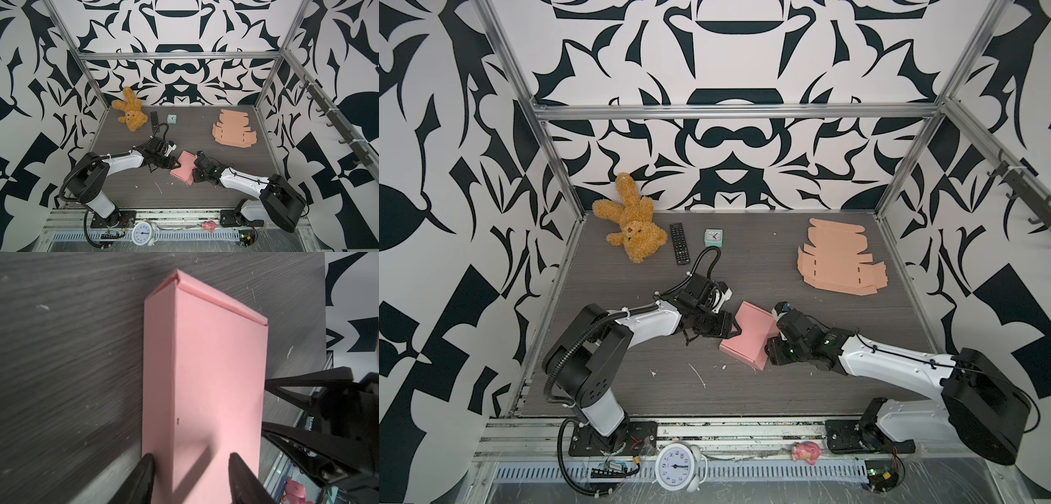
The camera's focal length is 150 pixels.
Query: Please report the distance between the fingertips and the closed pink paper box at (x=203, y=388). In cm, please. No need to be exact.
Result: Approx. 5 cm.
